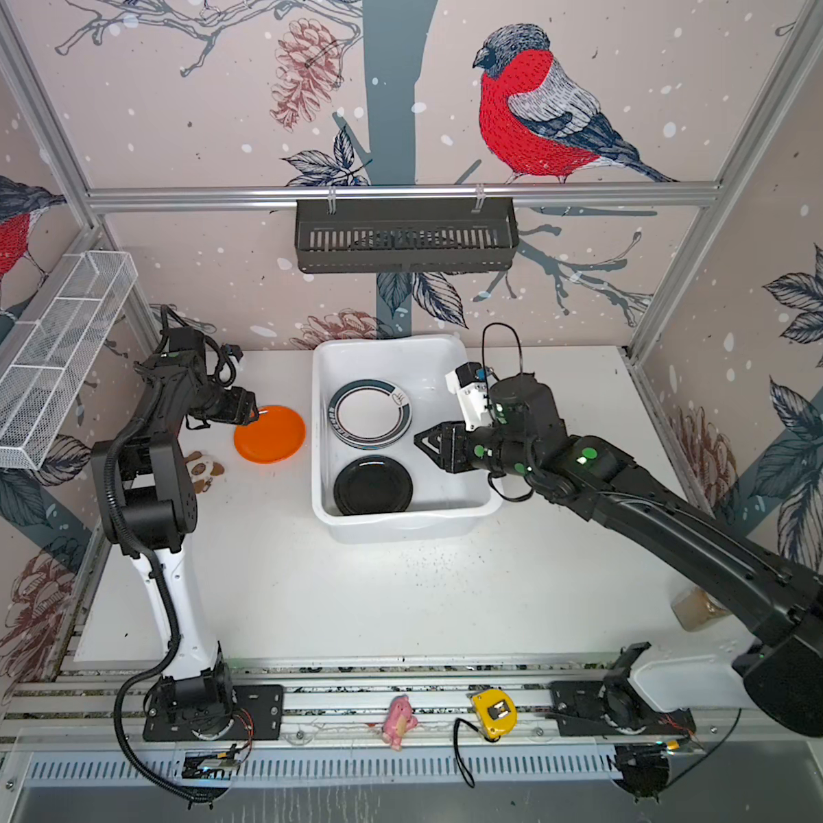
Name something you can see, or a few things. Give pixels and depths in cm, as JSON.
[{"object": "white wire mesh shelf", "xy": [91, 285], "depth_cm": 92.6}]
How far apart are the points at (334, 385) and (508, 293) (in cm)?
45.7
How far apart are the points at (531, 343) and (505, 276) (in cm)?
22.2
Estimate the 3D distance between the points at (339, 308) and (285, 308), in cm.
12.7
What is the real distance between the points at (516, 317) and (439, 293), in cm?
19.8
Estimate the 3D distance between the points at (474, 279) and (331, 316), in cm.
34.6
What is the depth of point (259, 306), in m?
1.174
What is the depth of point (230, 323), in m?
1.218
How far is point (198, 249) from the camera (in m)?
1.068
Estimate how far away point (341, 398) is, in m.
1.098
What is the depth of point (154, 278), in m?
1.103
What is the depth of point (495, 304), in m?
1.181
